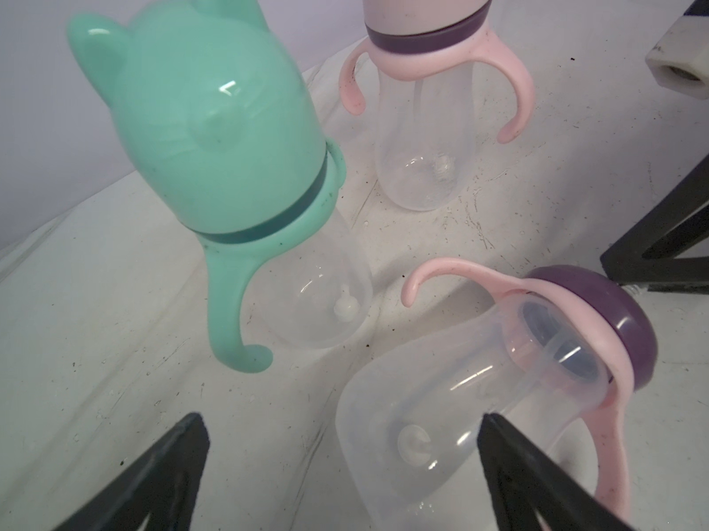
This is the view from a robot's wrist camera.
Prompt: Relative to the gripper, where exactly is the mint-capped bottle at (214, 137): left/right, above/below, ahead/behind in centimetres?
Response: 3.8 centimetres to the left, then 7.9 centimetres up, then 2.8 centimetres forward

Prompt: Is the purple collar further left than the gripper is?
Response: no

Prompt: Robot, how far up or down in your own frame do you need to shift to line up with the purple collar in centimetres?
Response: 1.1 centimetres up

